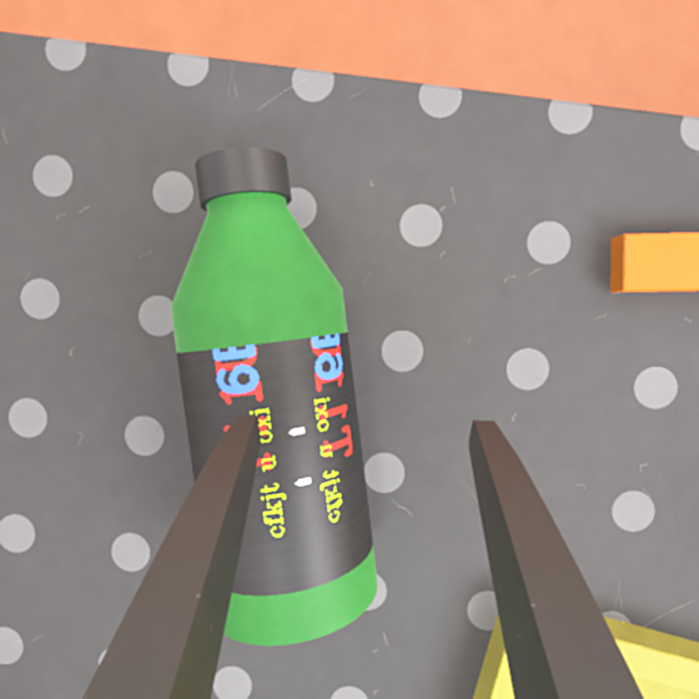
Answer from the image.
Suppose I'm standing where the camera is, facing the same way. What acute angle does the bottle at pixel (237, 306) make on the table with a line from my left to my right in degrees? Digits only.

83

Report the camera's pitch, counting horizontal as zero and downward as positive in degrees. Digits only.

86

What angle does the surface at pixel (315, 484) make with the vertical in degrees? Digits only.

57

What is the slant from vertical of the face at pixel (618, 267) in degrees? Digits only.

2

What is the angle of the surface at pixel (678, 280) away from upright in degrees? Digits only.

90

